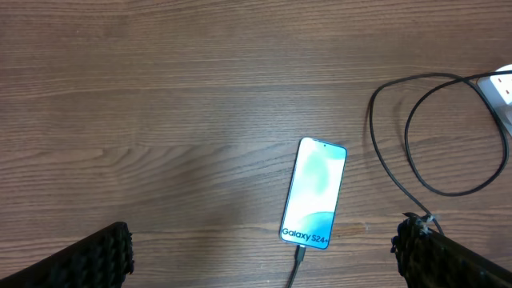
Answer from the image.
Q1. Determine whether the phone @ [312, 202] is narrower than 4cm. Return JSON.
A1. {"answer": false}

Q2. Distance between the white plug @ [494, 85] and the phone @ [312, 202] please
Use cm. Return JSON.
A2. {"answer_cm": 35.8}

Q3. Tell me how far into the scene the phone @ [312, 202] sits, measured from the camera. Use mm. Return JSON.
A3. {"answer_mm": 391}

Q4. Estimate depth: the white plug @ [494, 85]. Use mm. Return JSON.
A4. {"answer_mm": 420}

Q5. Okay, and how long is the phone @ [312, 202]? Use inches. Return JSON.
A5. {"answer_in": 6.2}

